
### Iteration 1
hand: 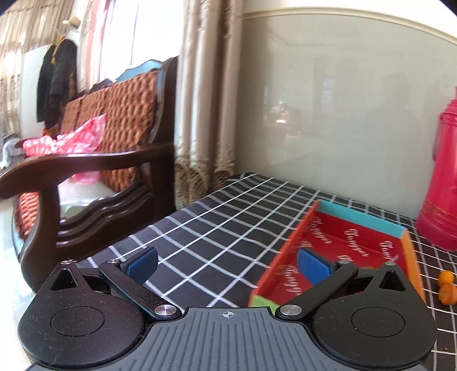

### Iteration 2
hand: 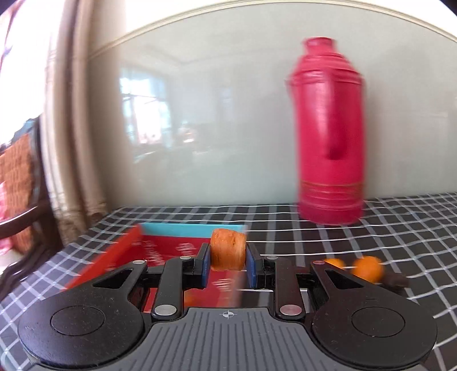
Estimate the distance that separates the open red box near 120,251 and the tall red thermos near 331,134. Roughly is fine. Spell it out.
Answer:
Three hundred fifty-eight millimetres
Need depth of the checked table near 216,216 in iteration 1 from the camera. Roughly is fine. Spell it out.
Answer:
Three hundred seventy millimetres
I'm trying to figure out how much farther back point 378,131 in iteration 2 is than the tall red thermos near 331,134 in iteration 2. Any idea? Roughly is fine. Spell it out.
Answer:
One hundred ten millimetres
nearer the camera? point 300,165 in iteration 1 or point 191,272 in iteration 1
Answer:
Point 191,272 in iteration 1
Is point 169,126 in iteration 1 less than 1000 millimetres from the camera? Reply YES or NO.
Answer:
YES
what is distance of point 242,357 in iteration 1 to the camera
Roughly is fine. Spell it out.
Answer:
Forty-one millimetres
